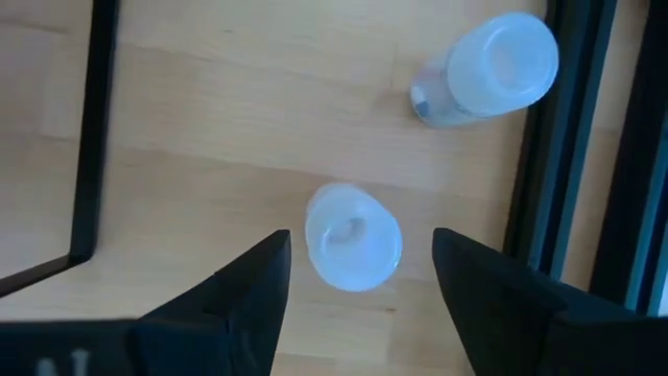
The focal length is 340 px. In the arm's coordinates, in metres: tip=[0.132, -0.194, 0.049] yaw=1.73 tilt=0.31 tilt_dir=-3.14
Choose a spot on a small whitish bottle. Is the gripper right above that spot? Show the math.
Small whitish bottle: at (353, 235)
Going straight down, the gripper lands at: (364, 236)
Gap right in the picture ~ -0.004 m
Gap up in the picture ~ 0.000 m
Picture right, in the arm's axes = (cos(yaw), sin(yaw)) = (cos(1.73), sin(1.73)) = (-0.159, 0.987)
Picture up, in the arm's axes = (-sin(yaw), cos(yaw)) = (-0.987, -0.159)
Move = gap right * picture right + gap up * picture up = -0.004 * (-0.159, 0.987) + 0.000 * (-0.987, -0.159) = (0.001, -0.004) m
Goal = tip + move = (0.132, -0.194) + (0.001, -0.004) = (0.133, -0.198) m
Distance to move = sqrt(0.001**2 + (-0.004)**2) = 0.004 m
Lined up (within 0.02 m)? 0.004 < 0.02, so yes
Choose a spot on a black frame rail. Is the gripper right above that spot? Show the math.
Black frame rail: at (566, 136)
Going straight down, the gripper lands at: (364, 236)
Gap right in the picture ~ 0.107 m
Gap up in the picture ~ 0.040 m
Picture right, in the arm's axes = (cos(yaw), sin(yaw)) = (cos(1.73), sin(1.73)) = (-0.159, 0.987)
Picture up, in the arm's axes = (-sin(yaw), cos(yaw)) = (-0.987, -0.159)
Move = gap right * picture right + gap up * picture up = 0.107 * (-0.159, 0.987) + 0.040 * (-0.987, -0.159) = (-0.056, 0.099) m
Goal = tip + move = (0.132, -0.194) + (-0.056, 0.099) = (0.076, -0.095) m
Distance to move = sqrt((-0.056)**2 + 0.099**2) = 0.114 m
Lined up (within 0.02 m)? 0.114 >= 0.02, so no
